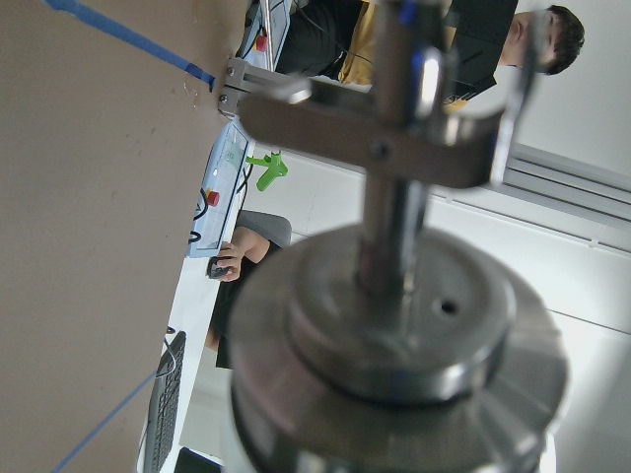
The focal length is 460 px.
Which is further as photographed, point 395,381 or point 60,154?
point 60,154

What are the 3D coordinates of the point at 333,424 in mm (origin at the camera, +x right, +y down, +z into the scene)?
(4, 46, 111)

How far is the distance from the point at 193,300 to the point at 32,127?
87.3cm

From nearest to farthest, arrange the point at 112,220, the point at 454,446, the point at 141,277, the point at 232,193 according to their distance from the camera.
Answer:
the point at 454,446 < the point at 112,220 < the point at 141,277 < the point at 232,193

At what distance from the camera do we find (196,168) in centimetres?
56.7

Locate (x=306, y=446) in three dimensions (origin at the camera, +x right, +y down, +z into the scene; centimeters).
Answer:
(-0.2, 5.0, 10.7)

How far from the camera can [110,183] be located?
377 millimetres

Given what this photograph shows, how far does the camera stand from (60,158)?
30.4 centimetres

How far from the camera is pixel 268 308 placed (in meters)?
0.138

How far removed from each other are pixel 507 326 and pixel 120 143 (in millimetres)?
344

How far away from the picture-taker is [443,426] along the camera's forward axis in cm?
11.0

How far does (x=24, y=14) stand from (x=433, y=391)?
0.272 meters

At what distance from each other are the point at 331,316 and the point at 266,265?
0.037 meters

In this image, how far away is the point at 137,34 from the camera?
0.351 meters

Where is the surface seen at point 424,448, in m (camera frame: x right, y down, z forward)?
(0.025, 0.050, 0.106)

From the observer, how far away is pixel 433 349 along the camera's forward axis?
0.380ft

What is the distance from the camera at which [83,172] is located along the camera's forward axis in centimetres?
33.4

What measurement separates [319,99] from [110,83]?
10.58 inches

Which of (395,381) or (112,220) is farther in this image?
(112,220)

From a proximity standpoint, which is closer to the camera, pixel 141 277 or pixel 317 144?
pixel 317 144

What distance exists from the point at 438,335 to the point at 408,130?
5.3cm

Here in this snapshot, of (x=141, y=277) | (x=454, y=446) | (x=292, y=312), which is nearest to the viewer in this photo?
(x=454, y=446)

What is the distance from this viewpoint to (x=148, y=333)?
0.573 metres
